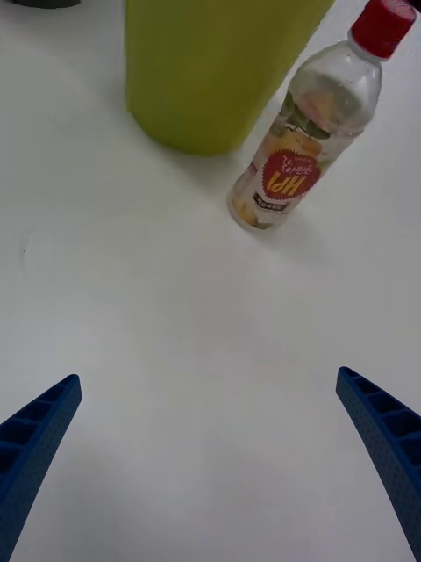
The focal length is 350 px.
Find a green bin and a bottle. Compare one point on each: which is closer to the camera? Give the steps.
Green bin: at (207, 75), depth ≈ 30.0 cm
Bottle: at (303, 141), depth ≈ 26.1 cm
Depths: 26.1 < 30.0
Answer: bottle
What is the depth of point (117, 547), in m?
0.214
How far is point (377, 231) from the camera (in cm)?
42.1
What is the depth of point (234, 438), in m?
0.271
